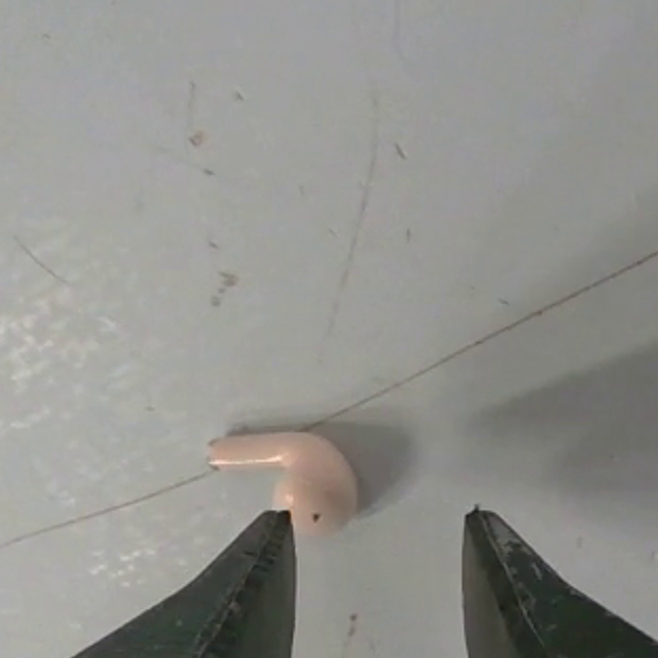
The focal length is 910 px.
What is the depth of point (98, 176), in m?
0.166
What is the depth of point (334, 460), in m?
0.168
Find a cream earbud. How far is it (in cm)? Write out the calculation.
Pixel: (315, 494)
Opposite edges: (247, 435), (352, 516)
Span in the image = √((352 − 247)² + (516 − 435)²) = 133 px
Actual span ≈ 2.5 cm
Distance from the camera = focal length × actual span ÷ span in the image = 910 × 2.5 ÷ 133 = 17.1 cm
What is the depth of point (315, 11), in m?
0.142
